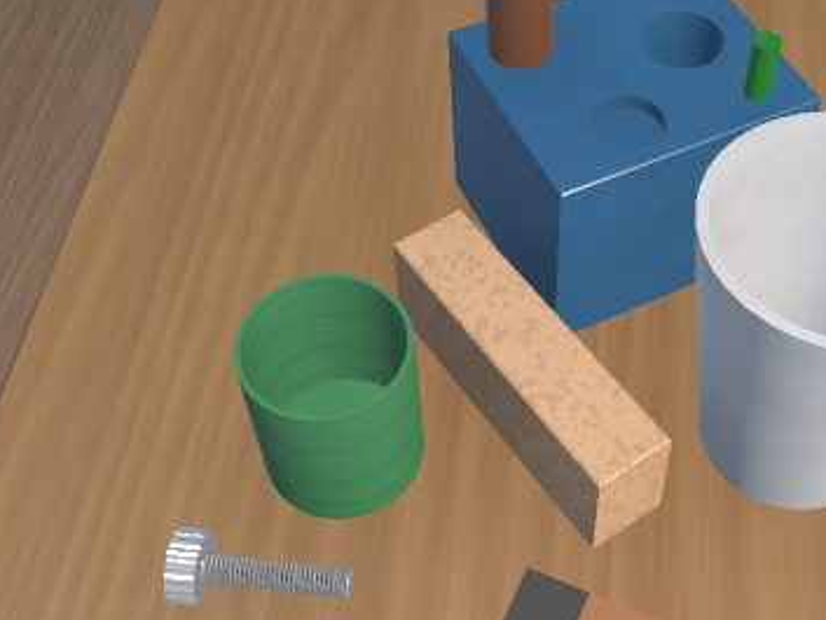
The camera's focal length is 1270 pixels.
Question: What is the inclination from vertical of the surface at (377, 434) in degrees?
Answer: 0

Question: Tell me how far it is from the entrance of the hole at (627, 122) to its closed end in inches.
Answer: 0.2

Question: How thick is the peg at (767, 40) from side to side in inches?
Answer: 0.3

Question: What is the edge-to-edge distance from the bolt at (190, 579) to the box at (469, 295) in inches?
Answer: 2.2

